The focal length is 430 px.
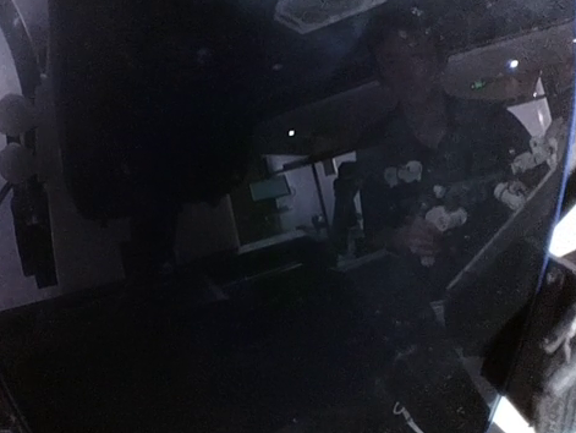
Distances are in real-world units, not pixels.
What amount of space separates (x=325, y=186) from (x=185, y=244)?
0.017 meters

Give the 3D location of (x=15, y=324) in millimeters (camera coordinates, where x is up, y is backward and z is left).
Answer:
(-14, -47, 35)

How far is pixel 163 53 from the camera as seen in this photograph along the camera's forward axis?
40mm

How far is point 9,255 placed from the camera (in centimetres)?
4.5

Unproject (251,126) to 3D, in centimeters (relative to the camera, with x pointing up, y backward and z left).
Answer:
(0.9, -4.5, 0.4)

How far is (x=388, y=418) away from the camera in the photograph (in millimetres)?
61

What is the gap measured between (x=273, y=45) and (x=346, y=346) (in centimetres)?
3.8

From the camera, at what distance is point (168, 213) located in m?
0.046

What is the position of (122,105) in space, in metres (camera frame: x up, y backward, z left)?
(0.011, -0.042, 0.017)

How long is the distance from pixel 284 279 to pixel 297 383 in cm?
1.6

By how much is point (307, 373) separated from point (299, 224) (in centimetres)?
2.2

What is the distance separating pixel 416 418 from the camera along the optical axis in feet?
0.204

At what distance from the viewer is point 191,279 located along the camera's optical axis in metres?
0.049

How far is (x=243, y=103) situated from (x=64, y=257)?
0.090 feet

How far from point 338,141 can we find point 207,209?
0.053 feet

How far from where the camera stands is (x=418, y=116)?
47mm

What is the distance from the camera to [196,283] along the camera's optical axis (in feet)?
0.162

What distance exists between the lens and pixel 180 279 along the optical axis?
0.049 metres
